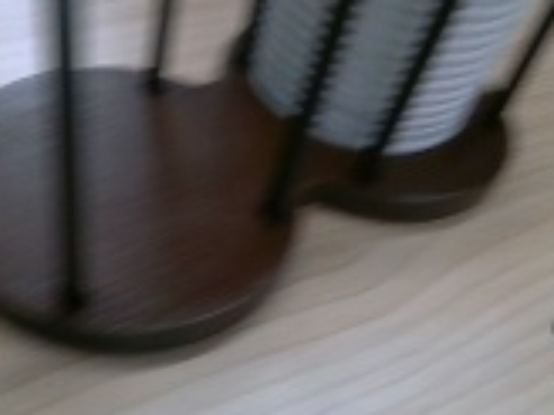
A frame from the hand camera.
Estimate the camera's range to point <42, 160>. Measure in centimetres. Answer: 20.8 cm
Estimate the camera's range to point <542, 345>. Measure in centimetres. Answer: 22.1 cm
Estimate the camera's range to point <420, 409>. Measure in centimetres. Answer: 19.6 cm
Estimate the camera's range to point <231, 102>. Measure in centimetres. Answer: 24.6 cm
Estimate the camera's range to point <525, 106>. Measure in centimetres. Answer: 30.9 cm
